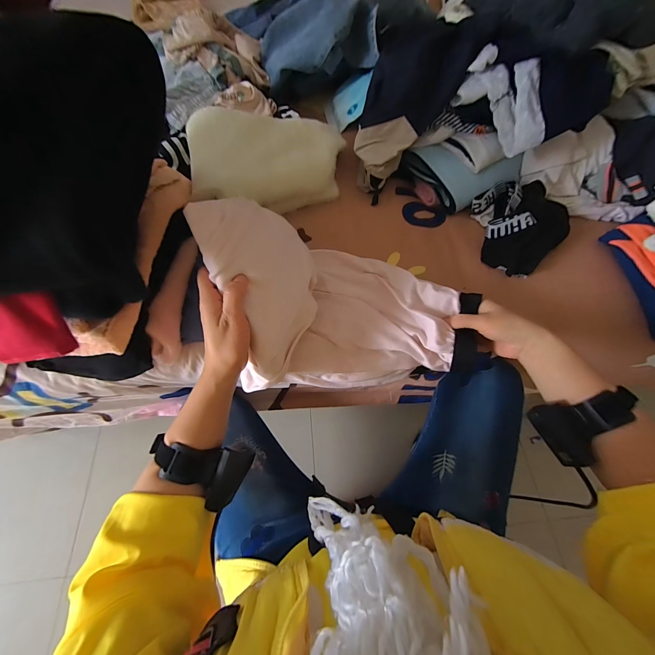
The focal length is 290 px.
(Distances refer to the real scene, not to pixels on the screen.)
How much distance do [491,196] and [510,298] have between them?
0.197m

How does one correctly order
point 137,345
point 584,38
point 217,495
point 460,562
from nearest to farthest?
point 460,562, point 217,495, point 137,345, point 584,38

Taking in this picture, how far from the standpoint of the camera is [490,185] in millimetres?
540

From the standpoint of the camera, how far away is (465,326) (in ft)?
1.348

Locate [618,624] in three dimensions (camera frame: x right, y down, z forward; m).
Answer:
(0.167, 0.170, 0.170)

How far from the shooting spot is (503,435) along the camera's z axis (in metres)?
0.482

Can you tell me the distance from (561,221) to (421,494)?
516mm

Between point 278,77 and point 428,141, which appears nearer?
point 428,141

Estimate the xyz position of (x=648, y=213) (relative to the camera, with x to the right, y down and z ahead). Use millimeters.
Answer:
(534, -190, 490)

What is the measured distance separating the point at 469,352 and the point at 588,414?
0.195 meters

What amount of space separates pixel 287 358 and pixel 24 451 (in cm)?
98.4

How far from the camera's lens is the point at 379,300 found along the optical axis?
45.5 centimetres

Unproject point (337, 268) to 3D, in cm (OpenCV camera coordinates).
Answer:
(1.6, -9.5, 47.0)

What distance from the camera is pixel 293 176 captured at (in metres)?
0.506

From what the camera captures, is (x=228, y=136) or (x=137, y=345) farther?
(x=228, y=136)

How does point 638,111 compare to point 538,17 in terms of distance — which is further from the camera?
point 638,111

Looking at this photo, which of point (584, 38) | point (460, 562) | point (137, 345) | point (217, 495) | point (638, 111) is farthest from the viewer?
point (638, 111)

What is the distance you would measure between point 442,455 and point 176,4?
4.578ft

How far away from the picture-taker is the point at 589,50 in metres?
0.454

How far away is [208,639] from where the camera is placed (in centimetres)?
19.5

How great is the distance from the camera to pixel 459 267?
20.00 inches

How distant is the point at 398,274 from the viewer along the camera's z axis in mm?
444

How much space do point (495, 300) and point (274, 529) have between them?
511 millimetres
